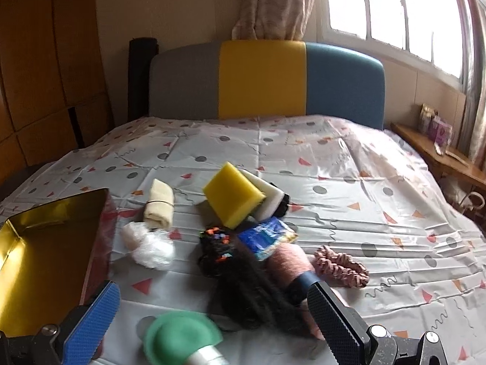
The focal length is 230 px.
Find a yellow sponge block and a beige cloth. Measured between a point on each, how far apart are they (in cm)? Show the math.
Yellow sponge block: pixel (232, 195), depth ≈ 33.3 cm
Beige cloth: pixel (159, 212), depth ≈ 32.8 cm
Gap across the image ≈ 11.1 cm
Depth gap = 33.3 - 32.8 = 0.5 cm
Total distance = sqrt(gap across the image^2 + depth gap^2) = sqrt(11.1^2 + 0.5^2) = 11.1 cm
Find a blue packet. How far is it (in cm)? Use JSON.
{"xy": [262, 238], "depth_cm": 28.5}
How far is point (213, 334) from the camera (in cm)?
19.5
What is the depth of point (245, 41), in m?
0.76
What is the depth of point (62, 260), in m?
0.30
